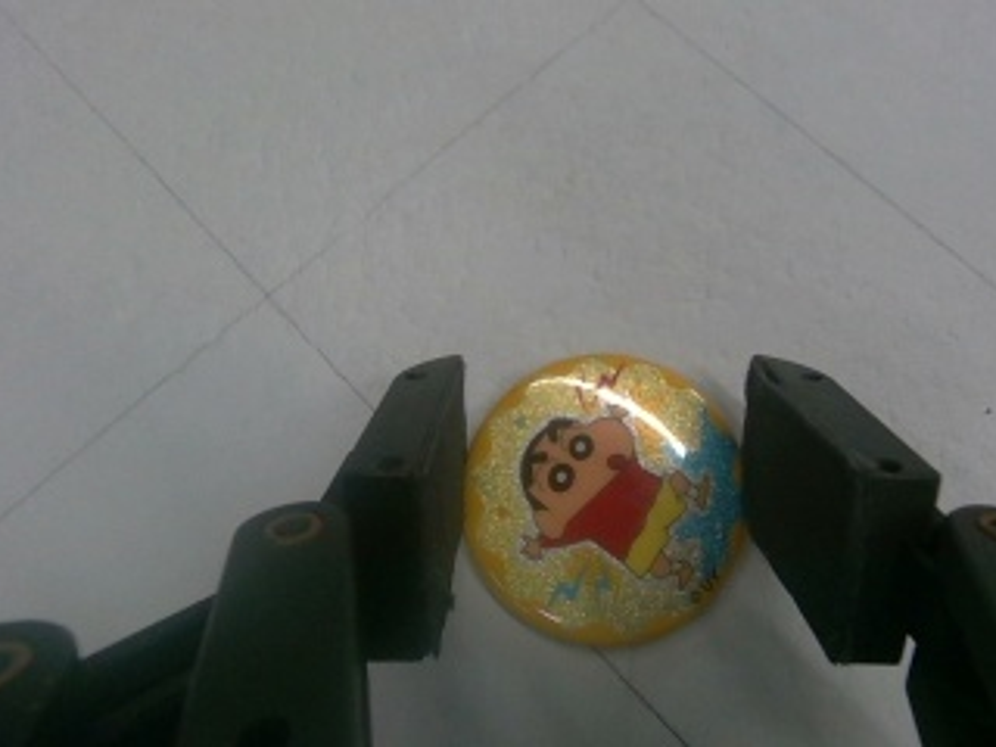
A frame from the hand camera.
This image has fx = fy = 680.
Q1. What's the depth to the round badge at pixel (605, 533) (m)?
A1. Looks like 0.085 metres.

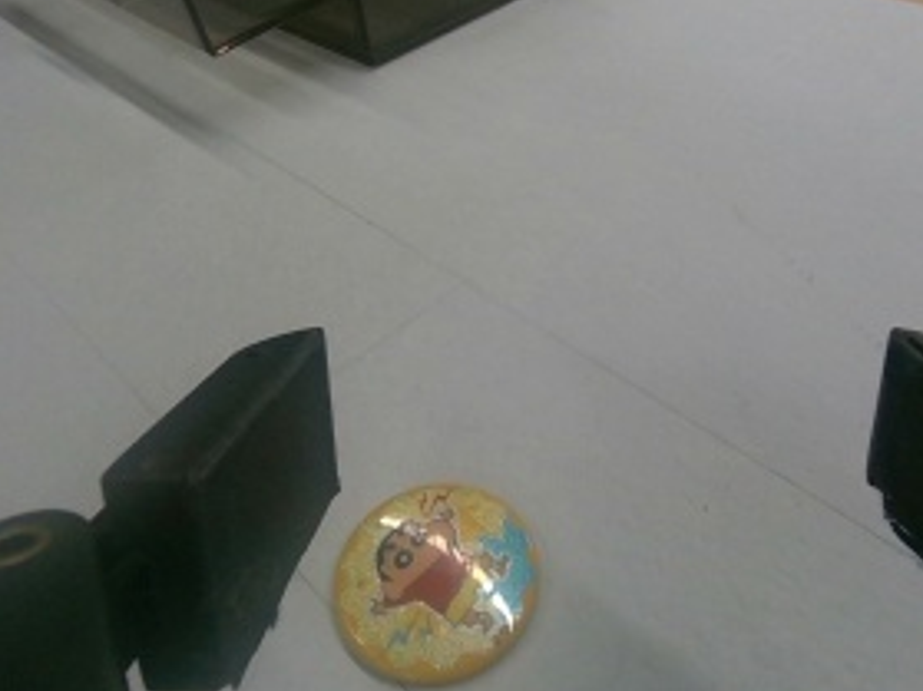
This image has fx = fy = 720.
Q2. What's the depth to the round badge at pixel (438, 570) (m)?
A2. Looks like 0.155 metres.

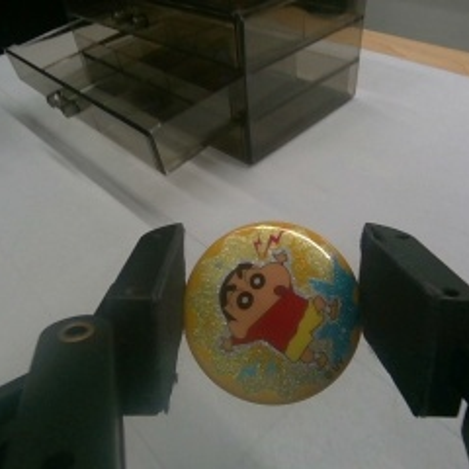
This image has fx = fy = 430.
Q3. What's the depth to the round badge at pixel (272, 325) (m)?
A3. Looks like 0.084 metres.

